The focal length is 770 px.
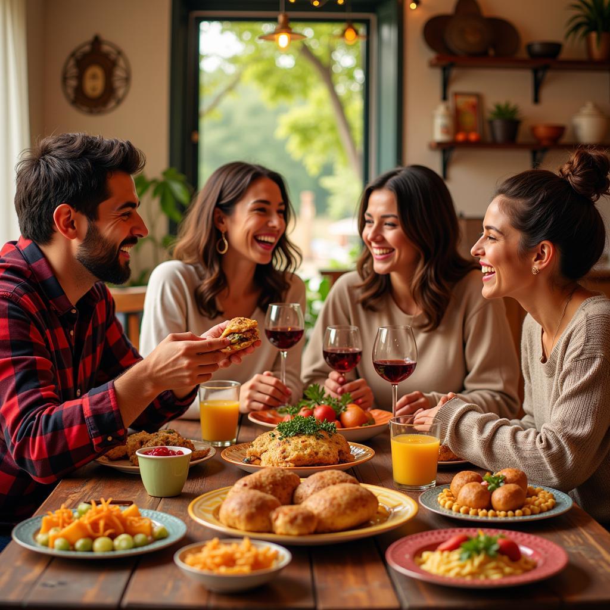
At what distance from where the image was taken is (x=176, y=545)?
126 centimetres

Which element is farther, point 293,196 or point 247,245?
point 293,196

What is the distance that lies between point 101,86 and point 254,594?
446 cm

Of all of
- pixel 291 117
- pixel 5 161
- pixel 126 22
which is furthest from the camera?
pixel 291 117

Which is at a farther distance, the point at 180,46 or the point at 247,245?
the point at 180,46

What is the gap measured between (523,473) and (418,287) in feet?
4.22

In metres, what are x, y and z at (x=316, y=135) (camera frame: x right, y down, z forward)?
(0.14, -2.03, 9.20)

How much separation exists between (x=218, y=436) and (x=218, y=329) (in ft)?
0.91

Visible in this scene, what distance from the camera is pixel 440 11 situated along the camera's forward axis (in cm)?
490

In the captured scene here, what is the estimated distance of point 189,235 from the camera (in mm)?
2867

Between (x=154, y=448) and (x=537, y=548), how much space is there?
30.3 inches

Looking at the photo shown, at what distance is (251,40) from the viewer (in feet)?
21.8

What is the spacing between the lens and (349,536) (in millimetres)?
1215

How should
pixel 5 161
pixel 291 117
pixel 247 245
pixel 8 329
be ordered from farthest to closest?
pixel 291 117
pixel 5 161
pixel 247 245
pixel 8 329

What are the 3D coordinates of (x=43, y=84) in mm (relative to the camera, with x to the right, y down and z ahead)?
(-1682, -1422, 4941)

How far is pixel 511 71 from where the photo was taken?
4.97 meters

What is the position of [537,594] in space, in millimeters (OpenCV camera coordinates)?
(327, 406, 1077)

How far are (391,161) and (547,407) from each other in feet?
10.7

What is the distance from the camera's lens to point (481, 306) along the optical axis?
2619 millimetres

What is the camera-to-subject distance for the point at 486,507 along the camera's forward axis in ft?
4.52

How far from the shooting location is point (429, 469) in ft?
5.13

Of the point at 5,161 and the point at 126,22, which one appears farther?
the point at 126,22

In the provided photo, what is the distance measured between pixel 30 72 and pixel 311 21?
6.04 ft
